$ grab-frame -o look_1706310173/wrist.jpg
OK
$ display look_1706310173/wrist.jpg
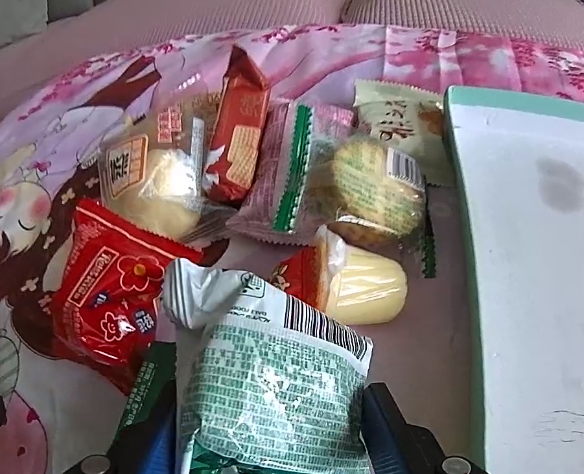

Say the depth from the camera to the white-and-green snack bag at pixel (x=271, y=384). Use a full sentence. The range from the camera to the white-and-green snack bag at pixel (x=271, y=384) is 9.2 cm.
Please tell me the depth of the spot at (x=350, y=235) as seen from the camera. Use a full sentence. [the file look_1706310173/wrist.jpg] Looking through the camera, the spot at (x=350, y=235) is about 16.3 cm away.
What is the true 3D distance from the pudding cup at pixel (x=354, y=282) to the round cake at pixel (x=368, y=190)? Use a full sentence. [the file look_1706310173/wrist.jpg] The actual distance between the pudding cup at pixel (x=354, y=282) and the round cake at pixel (x=368, y=190) is close to 4.4 cm.
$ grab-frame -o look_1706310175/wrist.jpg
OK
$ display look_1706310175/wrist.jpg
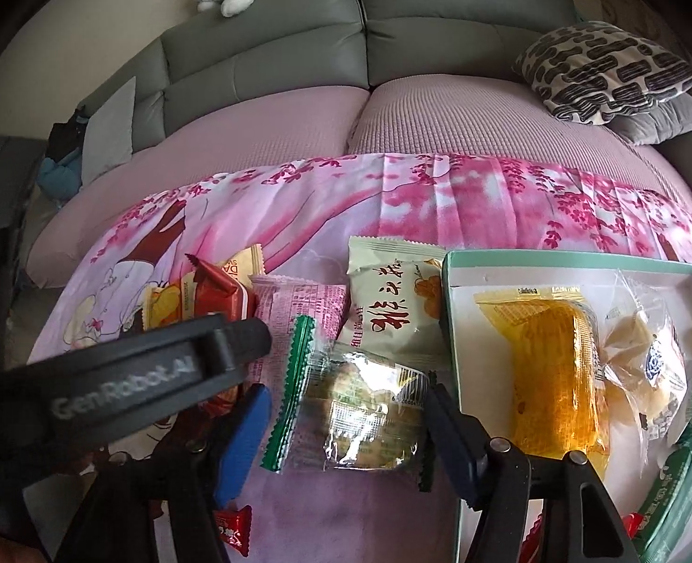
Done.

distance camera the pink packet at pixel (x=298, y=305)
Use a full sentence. From the lens, the pink packet at pixel (x=298, y=305) is about 14.4 cm away.
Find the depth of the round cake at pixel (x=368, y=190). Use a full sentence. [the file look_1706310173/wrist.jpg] The round cake at pixel (x=368, y=190) appears at a camera distance of 16.7 cm.
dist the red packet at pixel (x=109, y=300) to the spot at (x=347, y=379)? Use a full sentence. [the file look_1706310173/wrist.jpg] The segment joining the red packet at pixel (x=109, y=300) and the spot at (x=347, y=379) has a length of 9.8 cm.
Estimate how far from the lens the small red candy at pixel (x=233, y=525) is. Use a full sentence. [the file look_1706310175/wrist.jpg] Seen from the camera, the small red candy at pixel (x=233, y=525) lies at a depth of 9.2 cm.
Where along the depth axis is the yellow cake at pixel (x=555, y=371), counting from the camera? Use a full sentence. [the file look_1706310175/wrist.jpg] The depth of the yellow cake at pixel (x=555, y=371) is 8.6 cm.
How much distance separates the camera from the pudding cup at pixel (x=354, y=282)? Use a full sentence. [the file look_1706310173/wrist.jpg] The picture puts the pudding cup at pixel (x=354, y=282) at a depth of 14.5 cm.
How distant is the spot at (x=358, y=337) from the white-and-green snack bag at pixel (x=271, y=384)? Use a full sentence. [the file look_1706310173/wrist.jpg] Between the white-and-green snack bag at pixel (x=271, y=384) and the spot at (x=358, y=337), the distance is 3.5 cm.
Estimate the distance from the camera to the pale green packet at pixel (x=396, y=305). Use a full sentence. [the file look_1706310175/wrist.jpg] Measured from the camera, the pale green packet at pixel (x=396, y=305) is 14.9 cm away.
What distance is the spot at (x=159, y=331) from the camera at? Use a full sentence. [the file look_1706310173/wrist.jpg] Measured from the camera, the spot at (x=159, y=331) is 16.9 cm away.
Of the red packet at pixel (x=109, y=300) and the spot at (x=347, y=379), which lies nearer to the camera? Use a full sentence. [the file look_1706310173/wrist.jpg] Of the red packet at pixel (x=109, y=300) and the spot at (x=347, y=379), nearest the camera position is the spot at (x=347, y=379).
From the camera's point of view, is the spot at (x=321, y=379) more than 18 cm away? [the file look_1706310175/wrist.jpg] No
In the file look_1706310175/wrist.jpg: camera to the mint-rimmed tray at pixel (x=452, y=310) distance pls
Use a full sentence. As far as I can tell, the mint-rimmed tray at pixel (x=452, y=310) is 12.9 cm from the camera.
